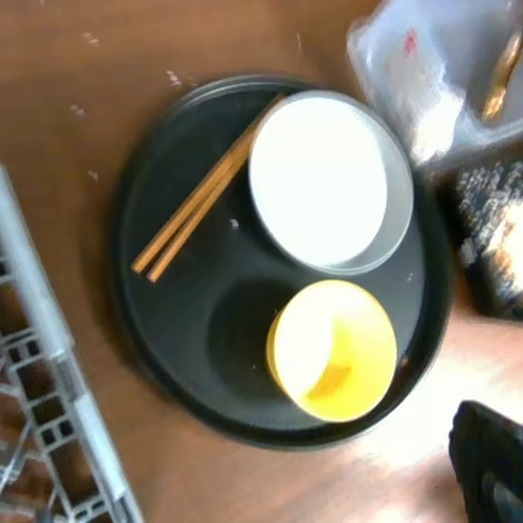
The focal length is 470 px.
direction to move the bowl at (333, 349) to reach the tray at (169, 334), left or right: left
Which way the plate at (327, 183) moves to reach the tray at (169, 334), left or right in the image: left.
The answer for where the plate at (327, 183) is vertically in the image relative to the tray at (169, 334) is up.
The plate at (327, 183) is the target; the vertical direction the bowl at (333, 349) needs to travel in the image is up.
